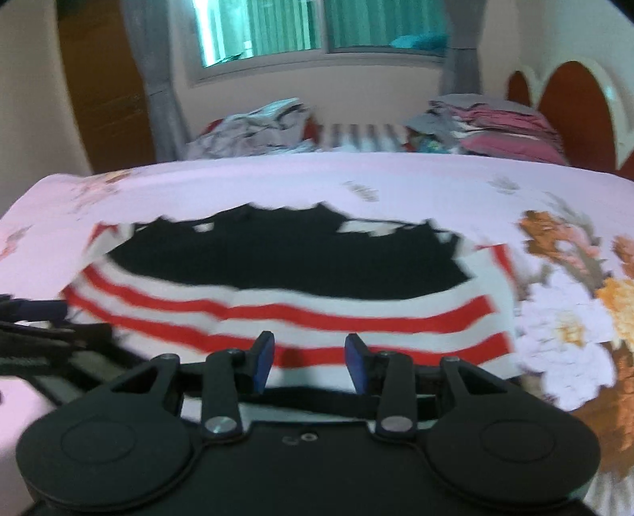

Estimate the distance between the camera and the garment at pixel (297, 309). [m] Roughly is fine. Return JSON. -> {"answer_m": 0.22}
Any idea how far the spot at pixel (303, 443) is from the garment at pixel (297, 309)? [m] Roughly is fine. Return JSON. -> {"answer_m": 0.17}
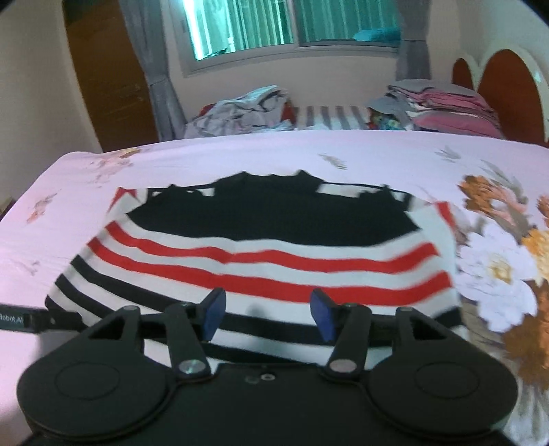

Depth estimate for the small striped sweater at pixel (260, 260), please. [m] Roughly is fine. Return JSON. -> {"answer_m": 0.24}
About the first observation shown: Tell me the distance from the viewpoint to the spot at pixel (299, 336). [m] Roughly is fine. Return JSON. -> {"answer_m": 0.20}
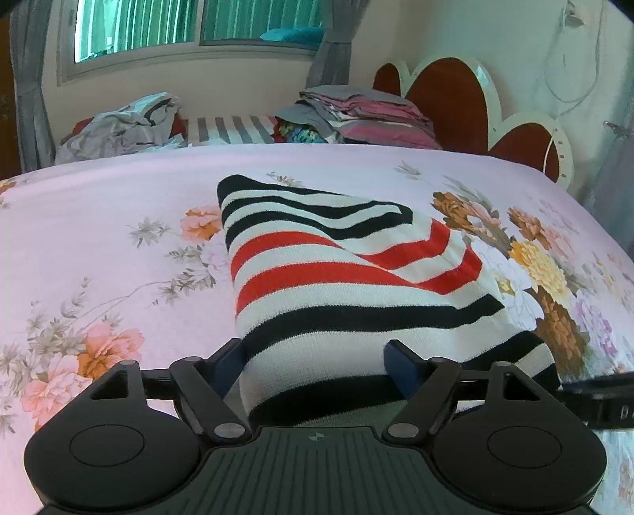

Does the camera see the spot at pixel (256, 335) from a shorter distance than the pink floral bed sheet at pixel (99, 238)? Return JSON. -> {"answer": true}
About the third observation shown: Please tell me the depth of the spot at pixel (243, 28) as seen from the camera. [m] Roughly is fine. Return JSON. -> {"answer_m": 1.37}
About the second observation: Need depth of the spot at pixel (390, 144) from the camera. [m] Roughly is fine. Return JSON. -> {"answer_m": 0.42}
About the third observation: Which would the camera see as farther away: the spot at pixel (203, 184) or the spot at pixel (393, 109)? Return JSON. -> {"answer": "spot at pixel (393, 109)"}
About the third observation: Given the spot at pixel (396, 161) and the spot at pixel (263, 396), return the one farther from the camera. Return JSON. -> {"answer": "spot at pixel (396, 161)"}
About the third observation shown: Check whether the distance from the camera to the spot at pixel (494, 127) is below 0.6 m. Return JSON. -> {"answer": false}
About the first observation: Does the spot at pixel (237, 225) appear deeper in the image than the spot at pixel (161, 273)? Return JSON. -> {"answer": true}
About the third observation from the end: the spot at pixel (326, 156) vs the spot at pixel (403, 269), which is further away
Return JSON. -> {"answer": "spot at pixel (326, 156)"}
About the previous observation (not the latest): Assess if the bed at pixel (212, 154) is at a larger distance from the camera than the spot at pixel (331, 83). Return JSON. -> {"answer": false}
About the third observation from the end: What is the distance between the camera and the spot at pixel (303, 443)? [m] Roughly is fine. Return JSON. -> {"answer_m": 0.05}
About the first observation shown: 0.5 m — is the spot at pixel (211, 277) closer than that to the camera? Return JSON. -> {"answer": true}
